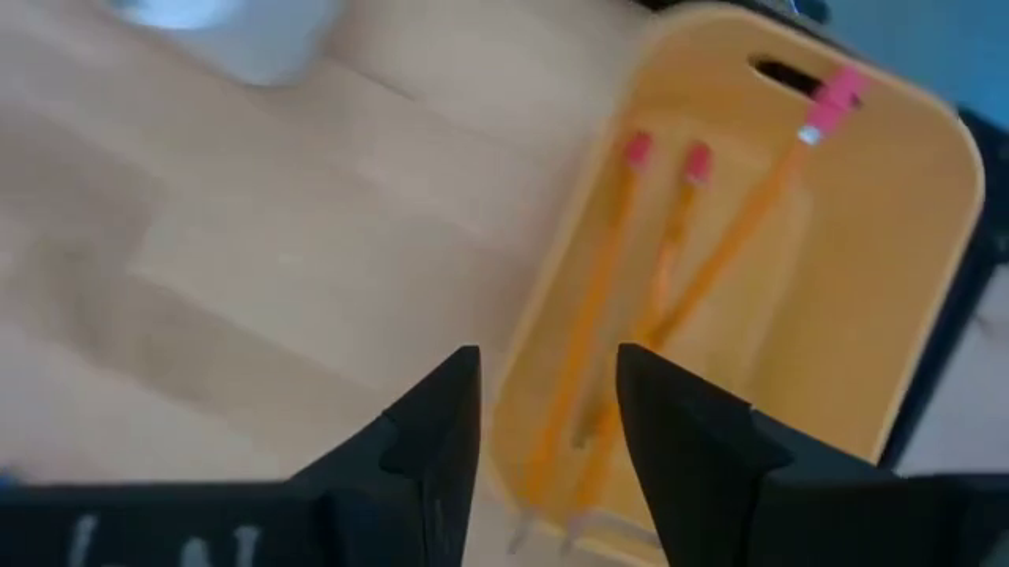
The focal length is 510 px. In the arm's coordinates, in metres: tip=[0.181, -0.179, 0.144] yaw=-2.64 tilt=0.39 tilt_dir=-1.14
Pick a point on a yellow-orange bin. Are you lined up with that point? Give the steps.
Yellow-orange bin: pixel (883, 268)
Spot straight below the gripper: (522, 334)
Offset right in the image ~ 0.155 m
Offset up in the image ~ 0.027 m
Image right, in the arm's axes = (cos(yaw), sin(yaw)) = (cos(-2.64), sin(-2.64)) = (-0.877, -0.481)
Image up, in the arm's axes = (-sin(yaw), cos(yaw)) = (0.481, -0.877)
Move = offset right * image right + offset up * image up = 0.155 * (-0.877, -0.481) + 0.027 * (0.481, -0.877) = (-0.123, -0.098) m
New position = tip + move = (0.181, -0.179) + (-0.123, -0.098) = (0.058, -0.277) m
Distance to move = sqrt((-0.123)**2 + (-0.098)**2) = 0.157 m
Lined up (within 0.02 m)? 0.157 >= 0.02, so no
